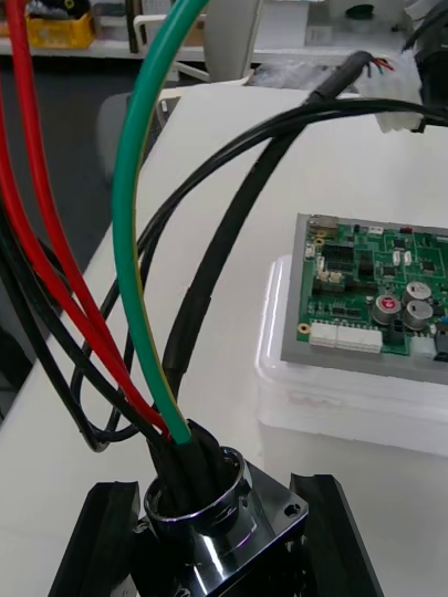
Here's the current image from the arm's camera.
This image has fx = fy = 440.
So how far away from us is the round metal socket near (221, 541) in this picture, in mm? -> 86 millimeters.
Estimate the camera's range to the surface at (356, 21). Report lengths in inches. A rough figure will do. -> 97 inches.
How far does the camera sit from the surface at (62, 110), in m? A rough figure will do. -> 2.48 meters.
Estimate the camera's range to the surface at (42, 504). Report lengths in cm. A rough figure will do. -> 40 centimeters.
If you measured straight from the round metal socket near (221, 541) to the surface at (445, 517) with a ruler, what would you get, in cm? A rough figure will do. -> 37 centimeters.
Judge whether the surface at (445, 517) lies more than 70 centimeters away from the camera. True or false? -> False.
